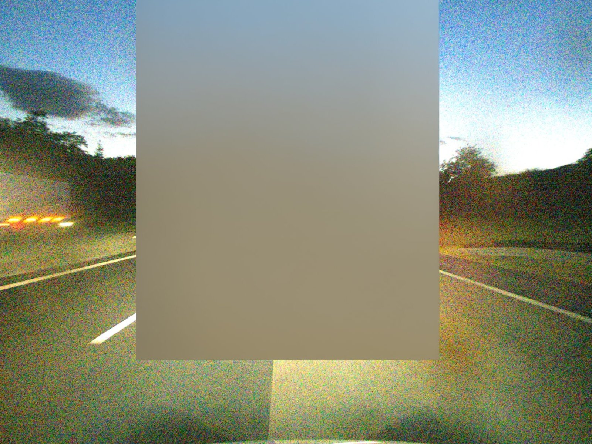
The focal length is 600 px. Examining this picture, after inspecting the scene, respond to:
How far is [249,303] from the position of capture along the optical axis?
10998 mm

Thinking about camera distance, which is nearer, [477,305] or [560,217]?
[477,305]

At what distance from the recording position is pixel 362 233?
17779mm

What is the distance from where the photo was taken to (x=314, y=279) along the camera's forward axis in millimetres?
15913

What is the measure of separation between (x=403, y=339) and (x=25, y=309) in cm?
620

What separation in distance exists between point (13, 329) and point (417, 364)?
18.3 feet

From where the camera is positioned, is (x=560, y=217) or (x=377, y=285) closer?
(x=377, y=285)

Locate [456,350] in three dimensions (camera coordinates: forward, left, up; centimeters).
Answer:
(735, -198, -150)

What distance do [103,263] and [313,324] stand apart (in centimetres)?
1296

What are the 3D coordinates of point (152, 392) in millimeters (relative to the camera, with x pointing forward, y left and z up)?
(5391, 1293, -1463)

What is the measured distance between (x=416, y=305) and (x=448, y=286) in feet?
12.6

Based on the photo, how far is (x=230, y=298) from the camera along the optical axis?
11.7m

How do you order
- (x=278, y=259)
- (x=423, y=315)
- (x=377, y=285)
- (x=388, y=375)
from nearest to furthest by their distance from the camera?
(x=388, y=375)
(x=423, y=315)
(x=377, y=285)
(x=278, y=259)

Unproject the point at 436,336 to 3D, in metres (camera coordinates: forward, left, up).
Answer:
(8.16, -1.92, -1.49)

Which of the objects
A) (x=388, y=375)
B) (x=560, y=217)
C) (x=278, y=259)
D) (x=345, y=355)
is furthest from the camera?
(x=560, y=217)

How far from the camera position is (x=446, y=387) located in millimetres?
5563

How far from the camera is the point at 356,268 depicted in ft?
63.4

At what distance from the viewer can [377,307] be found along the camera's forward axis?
10.8 metres

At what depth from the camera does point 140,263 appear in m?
20.5

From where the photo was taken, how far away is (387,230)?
16.2 m

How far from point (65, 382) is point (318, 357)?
2.70m

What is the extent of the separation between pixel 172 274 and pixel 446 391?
11.9 m
